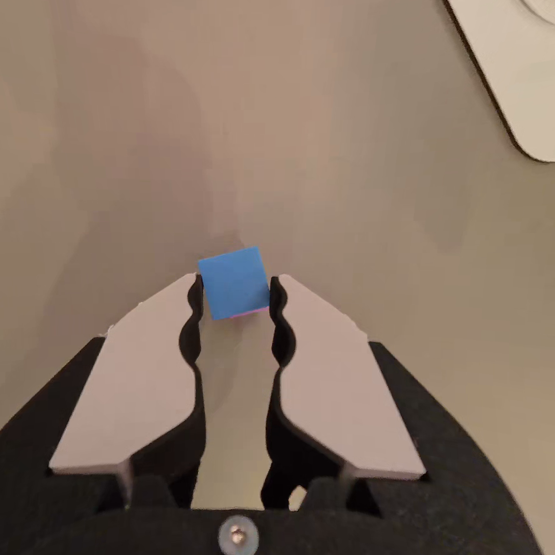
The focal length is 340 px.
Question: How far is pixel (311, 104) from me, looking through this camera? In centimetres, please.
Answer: 23.0

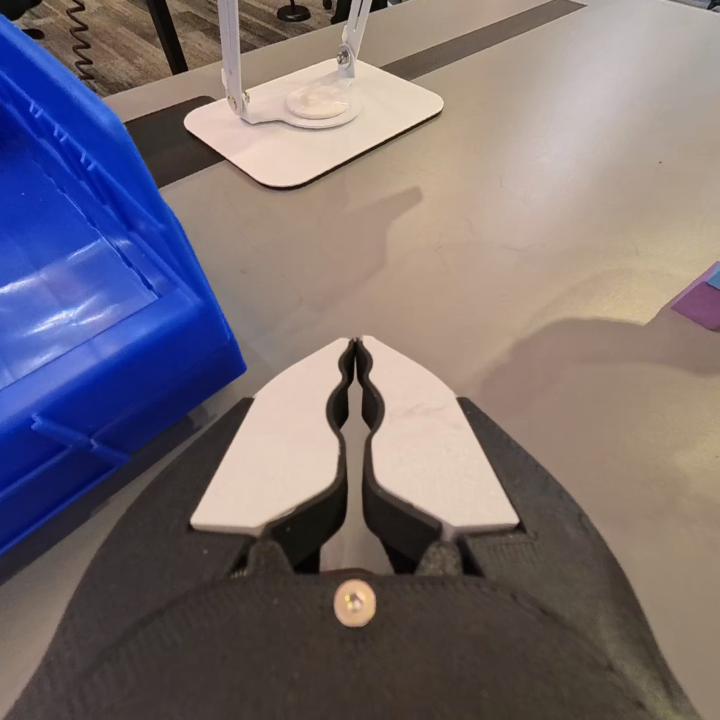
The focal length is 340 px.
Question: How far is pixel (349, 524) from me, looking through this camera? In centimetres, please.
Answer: 15.4

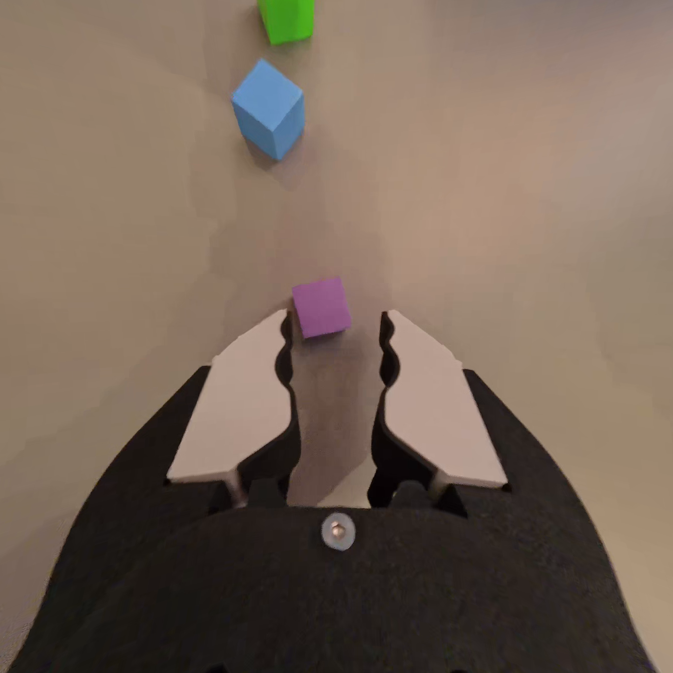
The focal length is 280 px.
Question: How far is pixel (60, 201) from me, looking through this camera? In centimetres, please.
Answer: 14.9

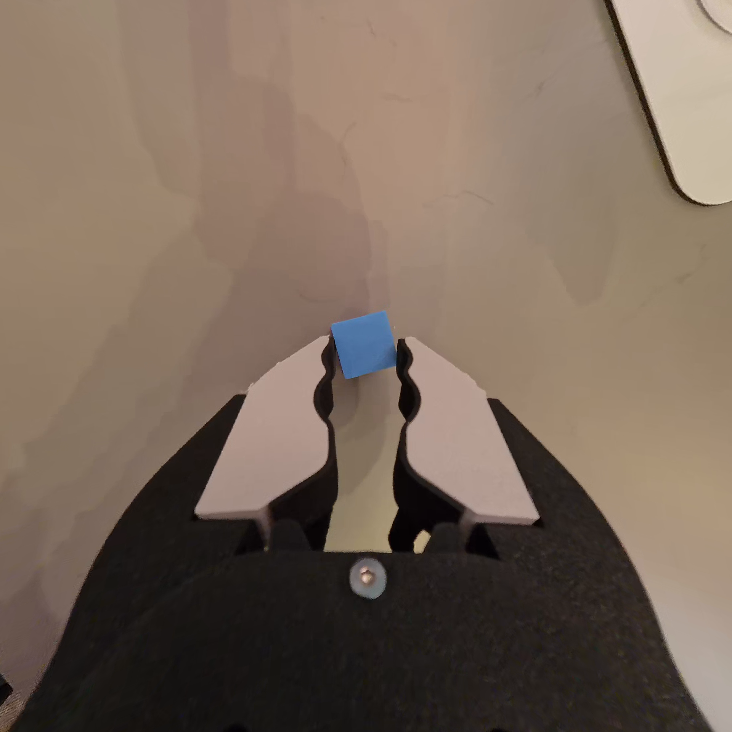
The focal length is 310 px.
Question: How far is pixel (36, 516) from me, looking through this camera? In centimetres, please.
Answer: 17.9

